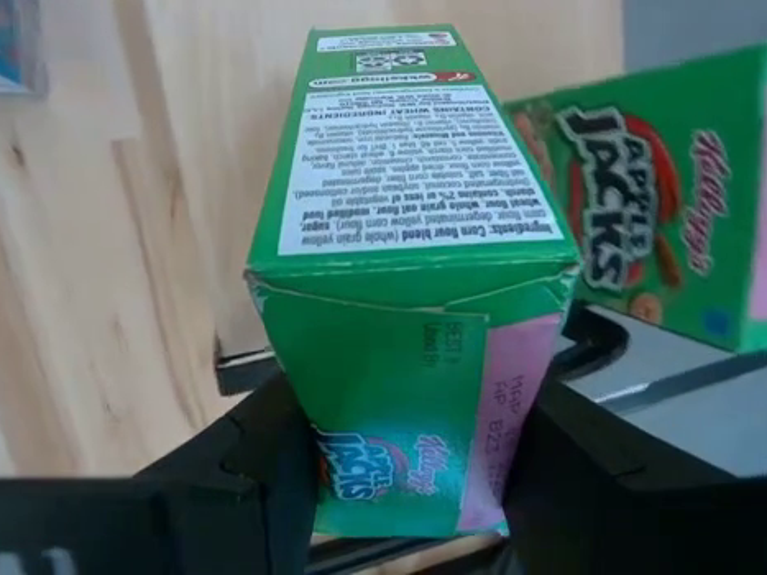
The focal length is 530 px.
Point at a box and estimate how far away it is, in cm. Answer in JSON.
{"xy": [414, 257], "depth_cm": 6.1}
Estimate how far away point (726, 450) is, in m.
1.67
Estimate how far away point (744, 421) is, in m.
1.67
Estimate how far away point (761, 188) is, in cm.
11.7
